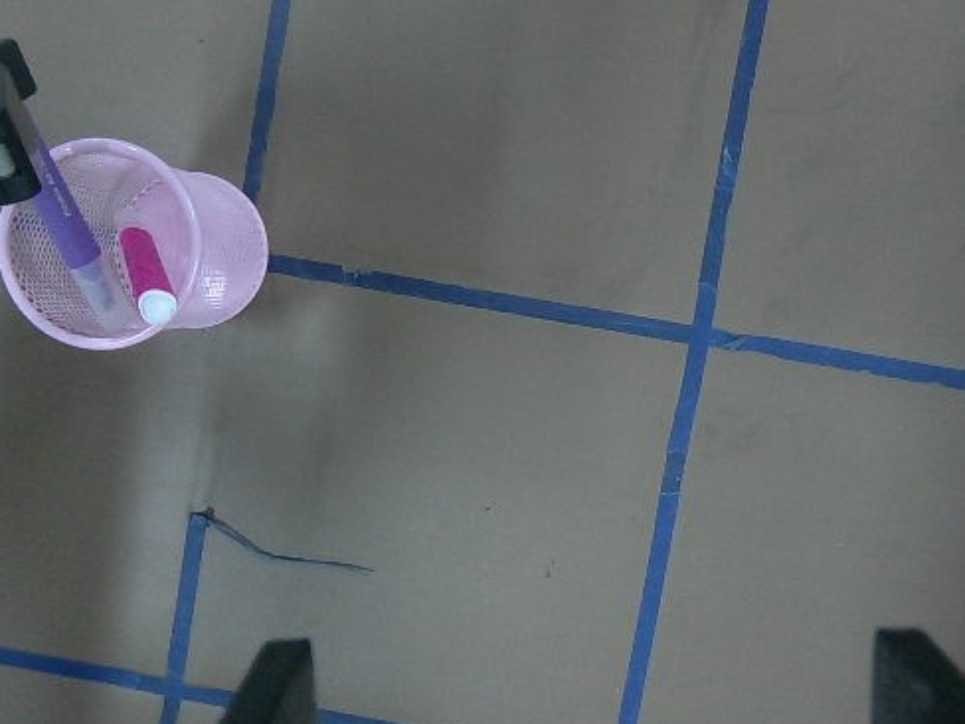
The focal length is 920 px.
Prompt: left/right distance from the fingertips to the pink pen
Response: Left by 16.3 cm

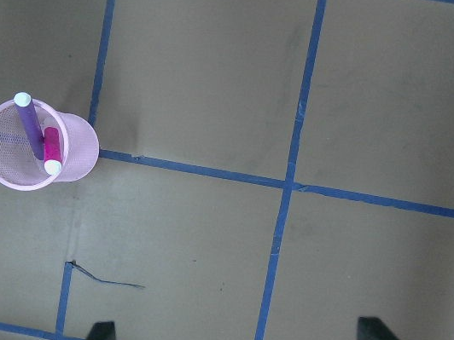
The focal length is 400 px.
Prompt: left/right distance from the fingertips to the pink pen
Response: Left by 16.4 cm

